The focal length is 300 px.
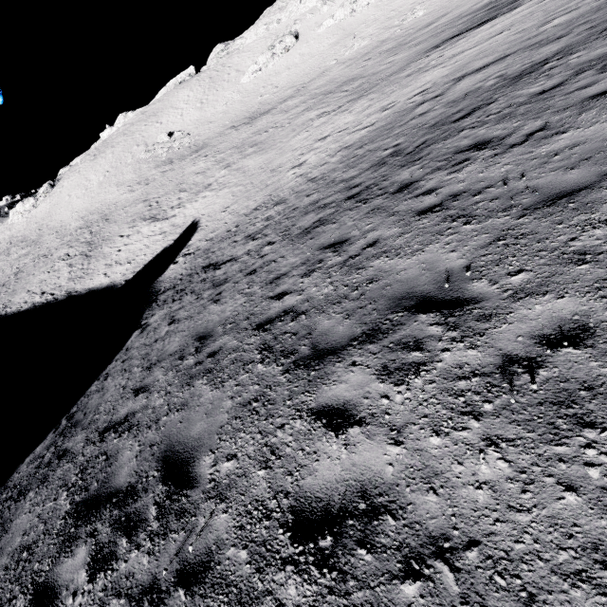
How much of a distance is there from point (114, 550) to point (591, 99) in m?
11.1

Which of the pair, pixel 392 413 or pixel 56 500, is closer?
pixel 392 413

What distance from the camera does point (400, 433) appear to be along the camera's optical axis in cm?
290

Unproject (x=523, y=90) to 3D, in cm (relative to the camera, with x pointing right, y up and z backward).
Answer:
(623, 605, -862)

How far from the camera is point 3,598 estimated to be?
3.99m

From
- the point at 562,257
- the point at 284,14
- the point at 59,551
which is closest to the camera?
the point at 562,257

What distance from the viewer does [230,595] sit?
259cm

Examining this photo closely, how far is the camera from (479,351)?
312 cm

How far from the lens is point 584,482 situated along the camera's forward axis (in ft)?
6.58

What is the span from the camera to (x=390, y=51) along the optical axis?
34.5 metres

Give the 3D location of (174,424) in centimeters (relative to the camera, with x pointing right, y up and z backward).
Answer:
(-221, -207, -519)

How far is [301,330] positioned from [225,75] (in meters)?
73.3

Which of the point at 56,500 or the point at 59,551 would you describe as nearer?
the point at 59,551

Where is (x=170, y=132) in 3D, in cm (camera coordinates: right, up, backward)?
(-2493, 3203, -5678)

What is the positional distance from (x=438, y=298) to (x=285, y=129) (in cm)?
3350

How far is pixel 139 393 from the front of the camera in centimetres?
730

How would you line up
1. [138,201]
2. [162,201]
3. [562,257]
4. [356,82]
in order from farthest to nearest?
1. [138,201]
2. [162,201]
3. [356,82]
4. [562,257]

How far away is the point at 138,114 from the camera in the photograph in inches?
2662

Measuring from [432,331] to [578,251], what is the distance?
6.01ft

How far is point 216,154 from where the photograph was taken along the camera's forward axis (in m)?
39.5

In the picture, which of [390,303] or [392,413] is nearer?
[392,413]

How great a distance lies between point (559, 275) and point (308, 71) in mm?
57773

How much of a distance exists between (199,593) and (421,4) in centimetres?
5960
